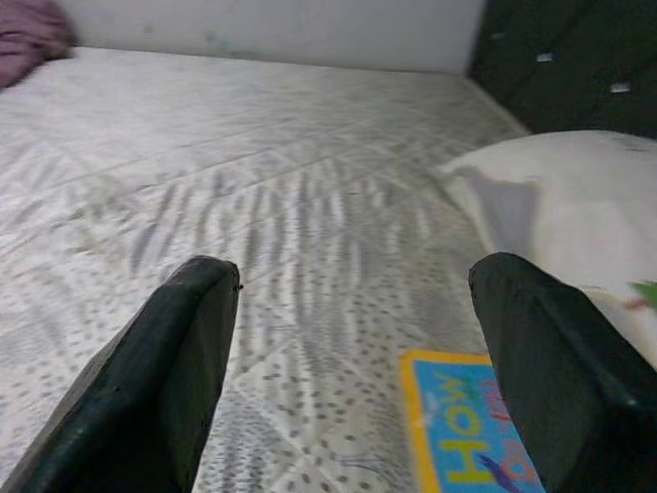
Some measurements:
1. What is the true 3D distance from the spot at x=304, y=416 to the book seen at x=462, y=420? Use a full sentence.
The segment joining the spot at x=304, y=416 and the book seen at x=462, y=420 has a length of 15.2 centimetres.
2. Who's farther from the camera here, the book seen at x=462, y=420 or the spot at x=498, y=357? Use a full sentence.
Between the book seen at x=462, y=420 and the spot at x=498, y=357, the object deeper in the scene is the book seen at x=462, y=420.
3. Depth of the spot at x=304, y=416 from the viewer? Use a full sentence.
Seen from the camera, the spot at x=304, y=416 lies at a depth of 39.2 centimetres.
